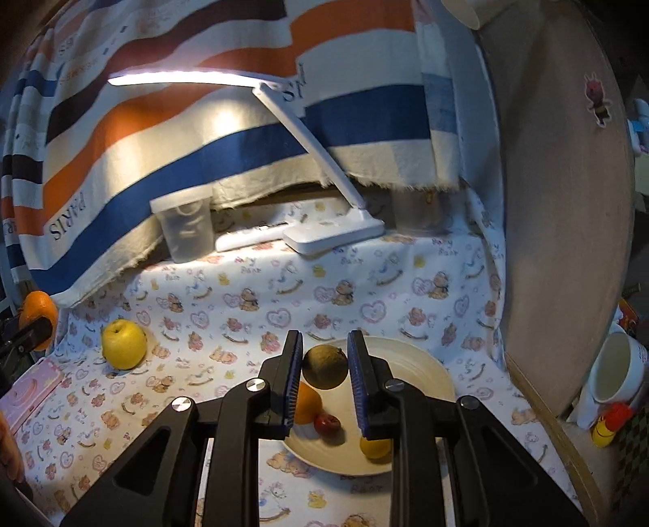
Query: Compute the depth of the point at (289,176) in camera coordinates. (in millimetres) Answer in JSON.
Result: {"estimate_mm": 383}
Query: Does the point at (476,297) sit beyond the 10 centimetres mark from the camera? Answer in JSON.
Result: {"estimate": true}
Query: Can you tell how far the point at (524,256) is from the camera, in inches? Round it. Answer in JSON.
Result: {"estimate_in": 10}
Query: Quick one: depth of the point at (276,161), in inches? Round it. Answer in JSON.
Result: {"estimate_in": 14}
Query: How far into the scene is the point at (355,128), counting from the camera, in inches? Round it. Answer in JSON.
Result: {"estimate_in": 10}
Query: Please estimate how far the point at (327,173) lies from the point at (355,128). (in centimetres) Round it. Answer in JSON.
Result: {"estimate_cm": 8}
